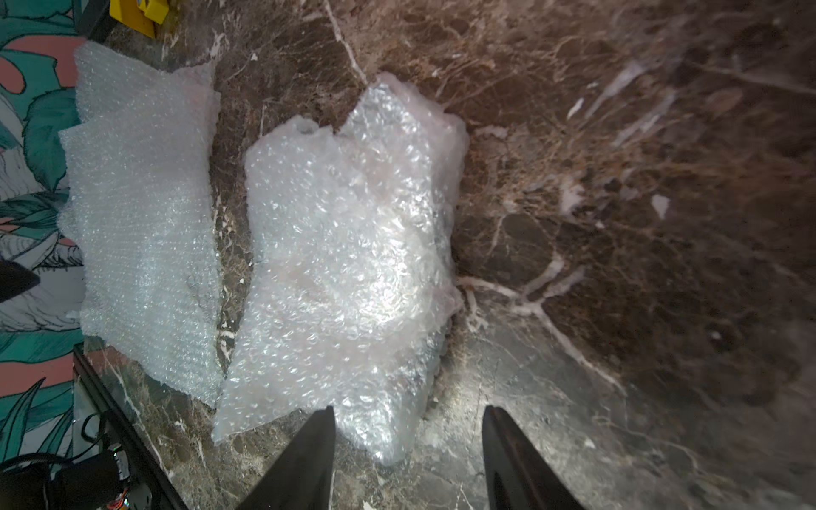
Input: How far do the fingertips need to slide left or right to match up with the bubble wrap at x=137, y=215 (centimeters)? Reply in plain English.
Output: Seen from the wrist camera, the bubble wrap at x=137, y=215 is offset from the fingertips by 32.4 cm left.
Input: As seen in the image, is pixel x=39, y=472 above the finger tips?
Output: No.
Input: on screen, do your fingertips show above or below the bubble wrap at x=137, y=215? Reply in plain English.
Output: In the photo, the fingertips are below the bubble wrap at x=137, y=215.
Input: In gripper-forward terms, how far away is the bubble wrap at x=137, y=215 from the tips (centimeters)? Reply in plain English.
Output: The forward distance from the fingertips along the approach axis to the bubble wrap at x=137, y=215 is 26.7 cm.
